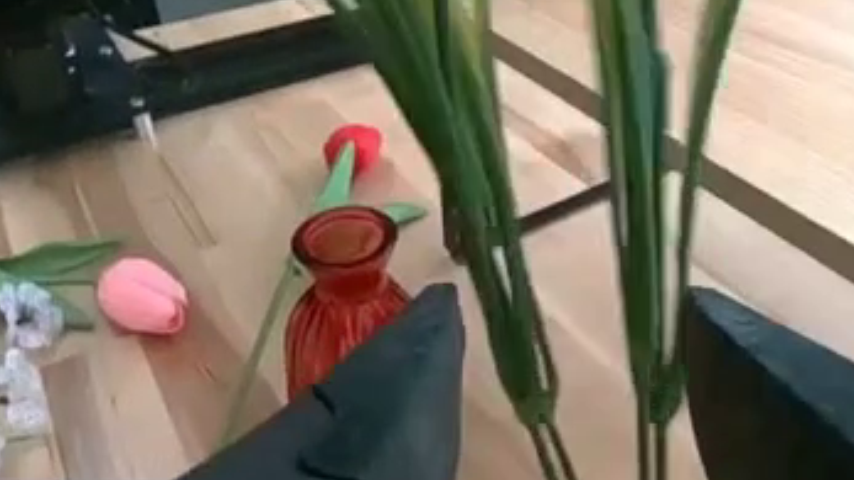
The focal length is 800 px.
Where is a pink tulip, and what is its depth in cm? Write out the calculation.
Pixel: (139, 289)
Edges: (97, 296), (185, 296)
Span in the image = 185 - 97 = 88 px
True span ~ 4.3 cm
Depth = focal length * true span / span in the image = 800 * 4.3 / 88 = 39.1 cm
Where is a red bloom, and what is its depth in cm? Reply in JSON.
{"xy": [363, 136], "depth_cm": 51.6}
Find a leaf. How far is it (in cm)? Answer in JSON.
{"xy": [62, 259], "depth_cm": 44.2}
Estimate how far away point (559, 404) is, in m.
0.36
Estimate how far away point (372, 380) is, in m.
0.08
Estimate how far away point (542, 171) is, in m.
0.52
